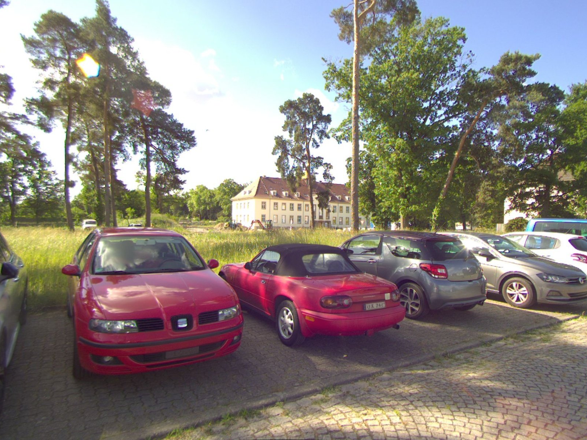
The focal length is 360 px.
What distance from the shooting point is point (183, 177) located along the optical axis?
46.4 meters

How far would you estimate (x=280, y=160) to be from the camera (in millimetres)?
57605

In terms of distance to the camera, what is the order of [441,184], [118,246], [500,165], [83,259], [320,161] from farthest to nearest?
[320,161]
[441,184]
[500,165]
[118,246]
[83,259]

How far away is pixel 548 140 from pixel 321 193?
3210cm

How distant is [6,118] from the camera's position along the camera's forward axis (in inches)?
1670

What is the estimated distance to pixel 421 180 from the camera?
4674cm

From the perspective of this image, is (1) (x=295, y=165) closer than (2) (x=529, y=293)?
No

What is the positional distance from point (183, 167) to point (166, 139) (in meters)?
4.09

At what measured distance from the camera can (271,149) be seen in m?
55.6

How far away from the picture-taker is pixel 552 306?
24.0ft

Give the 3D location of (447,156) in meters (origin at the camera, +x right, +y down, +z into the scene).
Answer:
(19.43, -7.72, 46.15)

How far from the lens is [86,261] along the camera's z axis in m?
4.19

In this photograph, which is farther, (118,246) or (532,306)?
(532,306)

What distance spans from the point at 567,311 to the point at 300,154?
5244cm

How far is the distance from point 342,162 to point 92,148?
46676 millimetres

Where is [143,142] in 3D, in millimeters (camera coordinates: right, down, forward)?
(-18472, -9185, 44328)

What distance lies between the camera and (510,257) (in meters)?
7.69

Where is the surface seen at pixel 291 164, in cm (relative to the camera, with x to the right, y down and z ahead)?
(-40, -848, 5697)

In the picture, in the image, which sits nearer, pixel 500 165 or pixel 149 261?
pixel 149 261

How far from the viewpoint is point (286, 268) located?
505 cm

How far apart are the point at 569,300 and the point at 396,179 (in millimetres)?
37738

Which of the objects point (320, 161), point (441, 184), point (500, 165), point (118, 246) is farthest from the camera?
point (320, 161)

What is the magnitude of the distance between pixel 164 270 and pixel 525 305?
699cm
